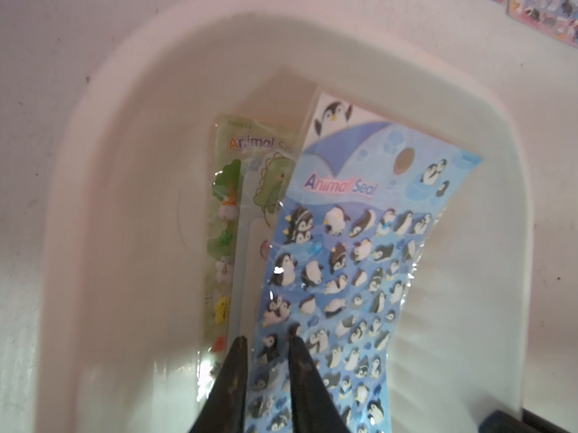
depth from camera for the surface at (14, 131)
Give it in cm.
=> 9.3
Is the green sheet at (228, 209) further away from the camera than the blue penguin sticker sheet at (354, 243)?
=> yes
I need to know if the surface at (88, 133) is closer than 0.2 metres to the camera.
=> yes
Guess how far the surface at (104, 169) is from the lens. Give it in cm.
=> 10.6
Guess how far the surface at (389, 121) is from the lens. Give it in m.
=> 0.090
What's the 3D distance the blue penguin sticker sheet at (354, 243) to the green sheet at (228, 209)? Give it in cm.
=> 6.3
